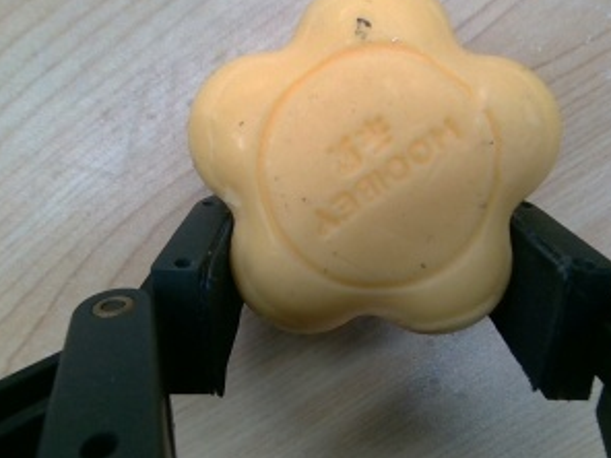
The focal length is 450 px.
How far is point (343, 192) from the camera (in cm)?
6.3
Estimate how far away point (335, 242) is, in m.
0.064
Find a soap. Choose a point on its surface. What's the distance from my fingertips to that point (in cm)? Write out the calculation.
Where the fingertips would meet: pixel (356, 226), depth ≈ 11.2 cm
Soap: pixel (374, 137), depth ≈ 6.1 cm
Ahead = object depth - fingertip depth = 6.1 - 11.2 = -5.1 cm
Right of the fingertips ≈ -0.2 cm
Down from the fingertips ≈ -1.3 cm
Total distance = √(ahead² + right² + down²) = √((-5.1)² + (-0.2)² + (-1.3)²) = 5.3 cm
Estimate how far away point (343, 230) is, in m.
0.064
